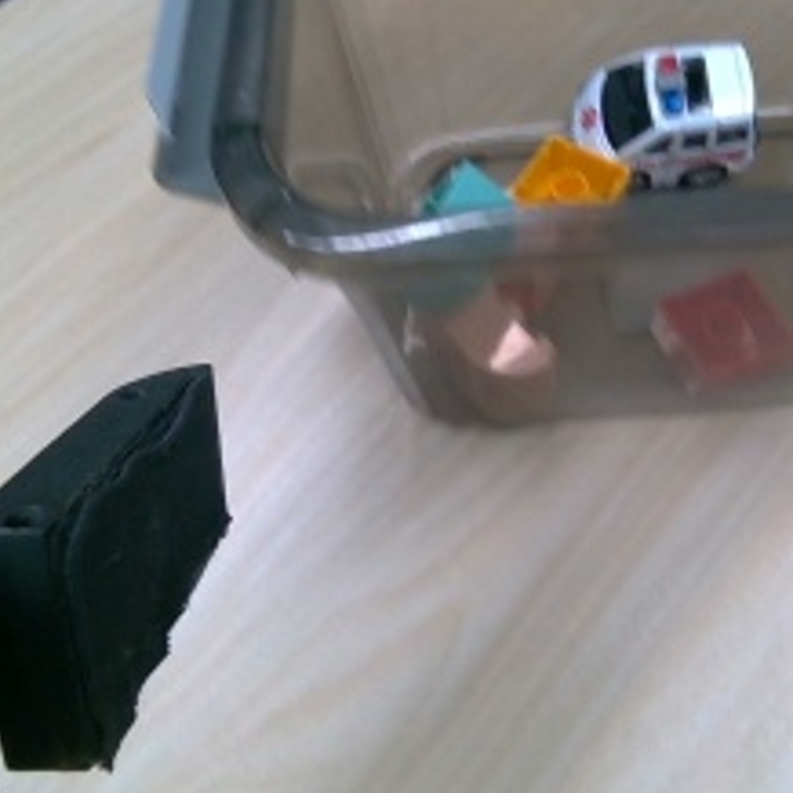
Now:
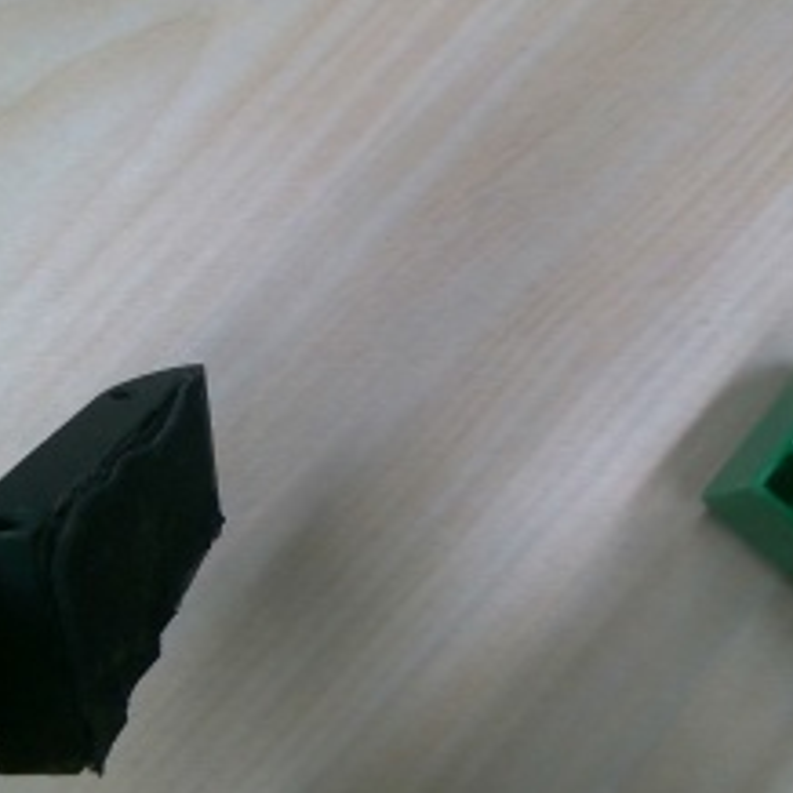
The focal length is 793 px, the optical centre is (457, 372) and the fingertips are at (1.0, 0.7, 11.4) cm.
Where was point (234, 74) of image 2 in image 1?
[478, 648]
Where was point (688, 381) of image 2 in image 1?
out of view
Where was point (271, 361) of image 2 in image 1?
out of view
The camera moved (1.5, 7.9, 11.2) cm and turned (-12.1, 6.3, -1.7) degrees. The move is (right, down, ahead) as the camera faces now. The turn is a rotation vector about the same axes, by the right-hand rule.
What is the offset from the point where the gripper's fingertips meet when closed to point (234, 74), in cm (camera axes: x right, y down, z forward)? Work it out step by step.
In image 1: (478, 648)
Lens distortion: small
Corrected for the turn = (478, 648) rotated by (12.1, -6.3, 1.7) degrees = (386, 470)
Parallax in y = 470 − 74 = 396 px
Pixels from centre = 470 − 372 = 98 px
Depth = (focal length × move down − pixels from centre × move ahead) / parallax = (793 × 7.9 − 98 × 11.2) / 396 = (6264.7 − 1097.6) / 396 = 5167.1 / 396 = 13.0 cm
Right of the camera = (x − centre x) × depth / focal length = (234 − 457) × 13.0 / 793 = -3.7 cm
Down from the camera = (y − centre y) × depth / focal length = (74 − 372) × 13.0 / 793 = -4.9 cm
Offset = (right, down, depth) − fingertips = (-3.7, -4.9, 13.0) − (1.0, 0.7, 11.4) = (-4.7, -5.6, 1.6) cm
Between the fingers? no
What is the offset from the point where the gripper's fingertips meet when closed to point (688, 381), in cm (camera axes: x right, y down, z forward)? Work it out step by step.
In image 1: out of view, so can't triangulate
Estimated depth ≈ 12.5 cm
Right of the camera = (x − centre x) × depth / focal length = (688 − 457) × 12.5 / 793 = 3.6 cm
Down from the camera = (y − centre y) × depth / focal length = (381 − 372) × 12.5 / 793 = 0.1 cm
Offset = (right, down, depth) − fingertips = (3.6, 0.1, 12.5) − (1.0, 0.7, 11.4) = (2.6, -0.6, 1.1) cm
Between the fingers? maybe
